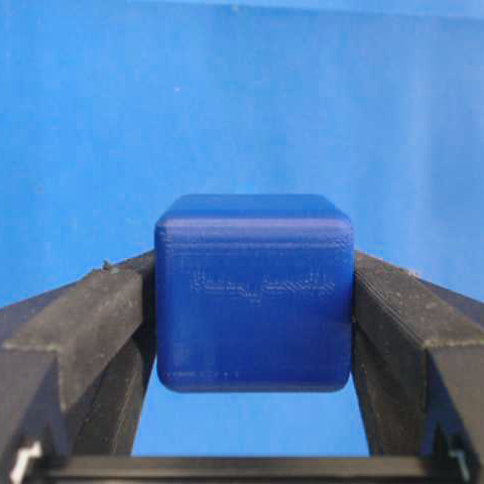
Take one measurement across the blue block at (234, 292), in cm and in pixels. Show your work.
True size ~ 4.0 cm
Opposite edges: (156, 292), (351, 292)
Apparent size = 351 - 156 = 195 px
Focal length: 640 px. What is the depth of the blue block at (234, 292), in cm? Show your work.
Distance = focal length * true size / apparent size = 640 * 4.0 / 195 = 13.1 cm
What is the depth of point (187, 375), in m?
0.13
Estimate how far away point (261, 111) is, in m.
0.29
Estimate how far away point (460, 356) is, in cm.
9.0
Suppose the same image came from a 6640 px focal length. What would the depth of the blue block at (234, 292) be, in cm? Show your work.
Distance = focal length * true size / apparent size = 6640 * 4.0 / 195 = 136.2 cm
